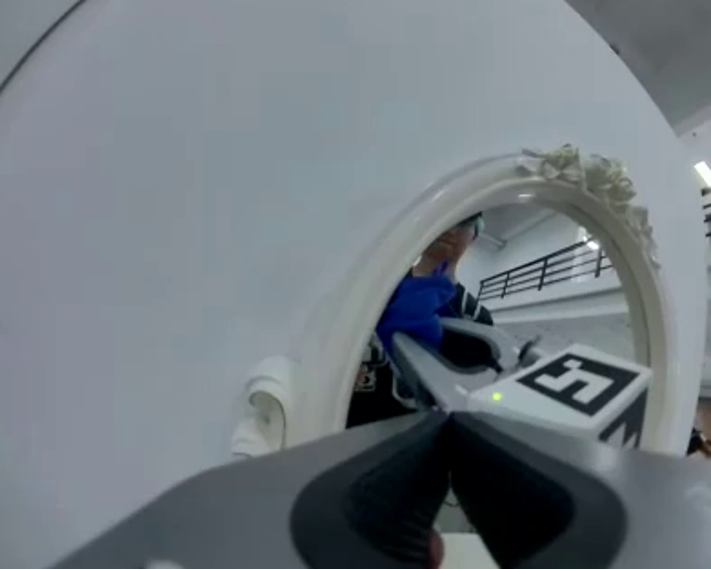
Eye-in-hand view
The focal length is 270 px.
the spot at (293, 282) further from lens than the spot at (422, 457)
a: No
b: Yes

b

Work out how far the spot at (442, 373) is from the camera's viewpoint.
a: 18.5 cm
b: 31.3 cm

a

Estimate the distance from the camera to the spot at (333, 449).
a: 3.7 cm
b: 8.1 cm

b

What distance is there between the spot at (644, 99) and the spot at (442, 373)?
a: 140.7 cm
b: 312.7 cm
c: 209.7 cm
d: 94.3 cm

d

Compute the depth of the spot at (595, 171) in camera coordinates.
a: 25.6 cm
b: 39.7 cm

a

